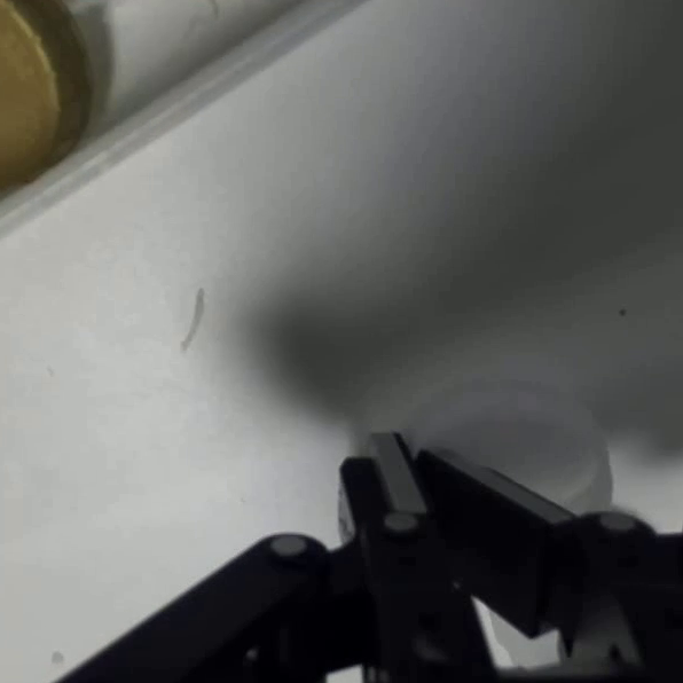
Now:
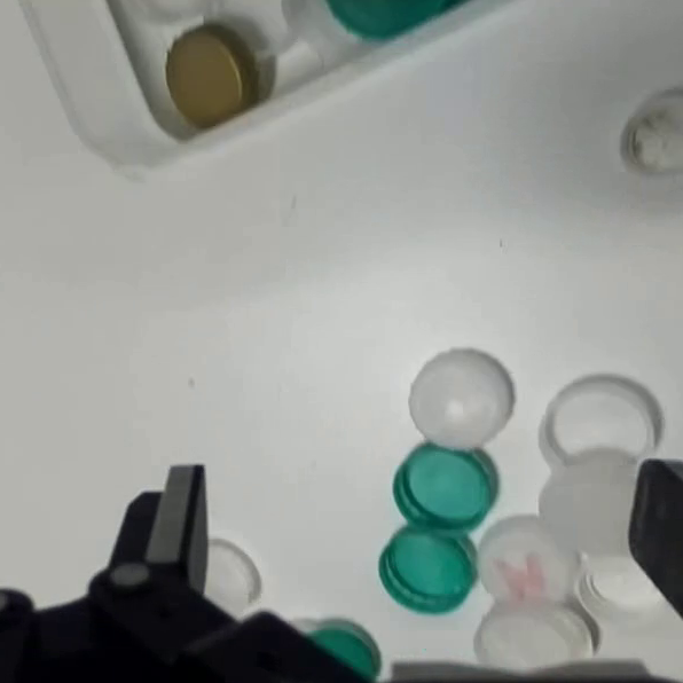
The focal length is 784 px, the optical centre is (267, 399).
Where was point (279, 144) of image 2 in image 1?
[148, 200]
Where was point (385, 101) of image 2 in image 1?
[361, 79]
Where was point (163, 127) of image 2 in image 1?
out of view
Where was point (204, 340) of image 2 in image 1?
[69, 581]
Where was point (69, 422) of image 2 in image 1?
out of view
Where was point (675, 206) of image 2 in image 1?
out of view
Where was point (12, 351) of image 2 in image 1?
out of view
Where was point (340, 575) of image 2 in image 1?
out of view
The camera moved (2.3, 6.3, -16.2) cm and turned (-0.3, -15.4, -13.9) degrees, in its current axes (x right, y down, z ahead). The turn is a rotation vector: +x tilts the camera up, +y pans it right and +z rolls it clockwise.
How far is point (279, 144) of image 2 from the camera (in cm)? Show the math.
Same point in image 1: (148, 200)
Lens distortion: small
With the camera's turn undone = (148, 200) rotated by (0.3, 15.4, 13.9) degrees = (410, 198)
Disparity in x = 410 - 279 = 131 px
Pixels from centre = 410 - 267 = 143 px
Depth = (focal length * move right - pixels from centre * move ahead) / disparity = (784 * 2.3 - 143 * (-16.2)) / 131 = (1803.2 - (-2316.6)) / 131 = 4119.8 / 131 = 31.4 cm
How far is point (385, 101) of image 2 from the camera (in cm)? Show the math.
Same point in image 1: (361, 79)
Lens distortion: small
With the camera's turn undone = (361, 79) rotated by (0.3, 15.4, 13.9) degrees = (671, 108)
Disparity in x = 671 - 385 = 286 px
Pixels from centre = 671 - 267 = 404 px
Depth = (focal length * move right - pixels from centre * move ahead) / disparity = (784 * 2.3 - 404 * (-16.2)) / 286 = (1803.2 - (-6544.8)) / 286 = 8348 / 286 = 29.2 cm
